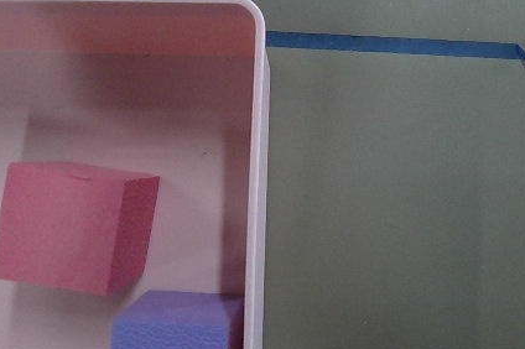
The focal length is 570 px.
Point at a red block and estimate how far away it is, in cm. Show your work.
Position in the image: (76, 220)
Opposite edges: (0, 214), (148, 238)
Size in the image = √((148 - 0)² + (238 - 214)²) = 150 px
Real size ≈ 8.1 cm
Distance from the camera = focal length × real size / size in the image = 570 × 8.1 / 150 = 30.8 cm
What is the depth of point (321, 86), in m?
0.36
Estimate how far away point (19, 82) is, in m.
0.36
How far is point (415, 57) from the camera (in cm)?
36.3
